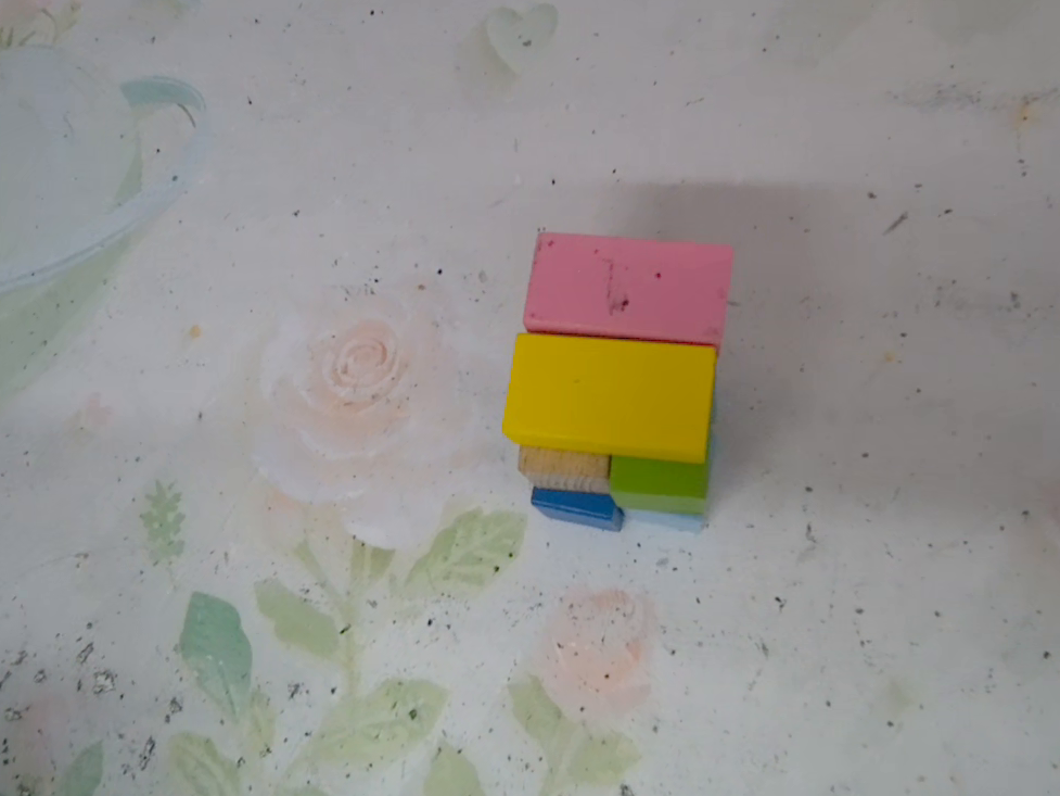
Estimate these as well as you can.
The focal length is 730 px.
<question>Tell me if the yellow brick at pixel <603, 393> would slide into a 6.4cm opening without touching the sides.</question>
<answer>yes</answer>
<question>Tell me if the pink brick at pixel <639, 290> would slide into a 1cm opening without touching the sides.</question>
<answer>no</answer>
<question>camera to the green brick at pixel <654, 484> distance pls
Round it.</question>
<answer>22cm</answer>
